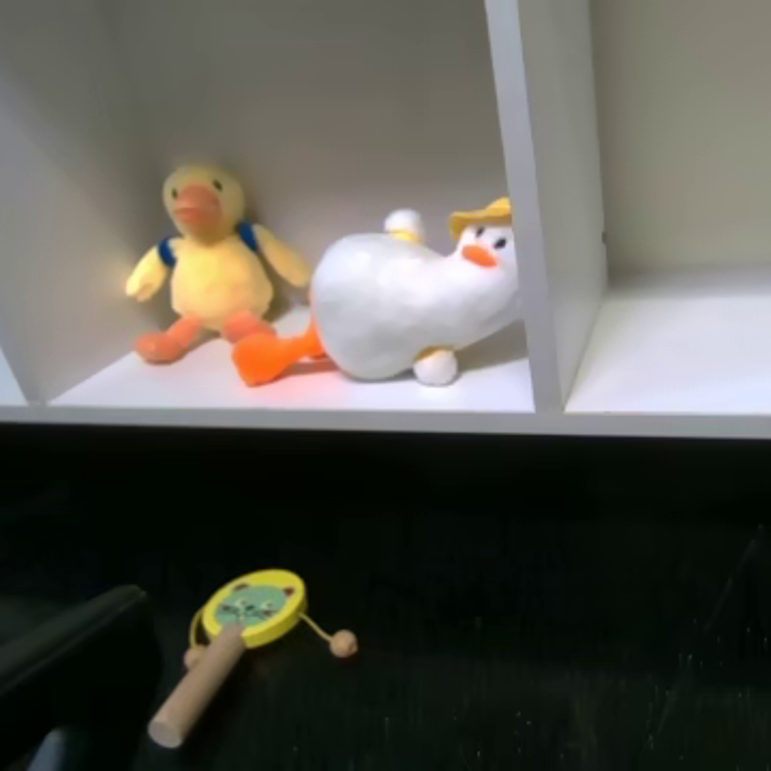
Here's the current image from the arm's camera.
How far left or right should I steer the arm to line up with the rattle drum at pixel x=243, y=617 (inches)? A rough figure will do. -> That's 5 inches left.
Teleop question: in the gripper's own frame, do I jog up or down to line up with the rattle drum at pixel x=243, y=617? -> Move down.
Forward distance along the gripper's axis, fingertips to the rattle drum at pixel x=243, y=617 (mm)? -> Around 172 millimetres forward.
